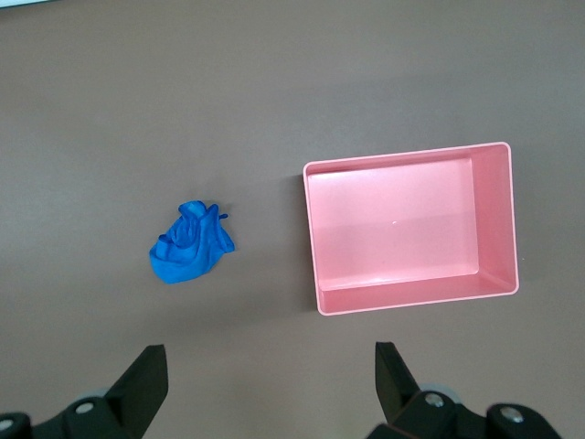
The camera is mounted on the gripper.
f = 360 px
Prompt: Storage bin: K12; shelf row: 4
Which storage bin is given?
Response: The storage bin given is K12.

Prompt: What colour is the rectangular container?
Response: Light pink

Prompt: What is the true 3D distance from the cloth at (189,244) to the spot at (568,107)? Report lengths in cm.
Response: 71.4

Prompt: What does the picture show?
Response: A small blue fabric bundle and an empty pink rectangular tray lie on a plain grey surface, with two black gripper fingers at the bottom edge.

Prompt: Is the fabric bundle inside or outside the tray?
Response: Outside

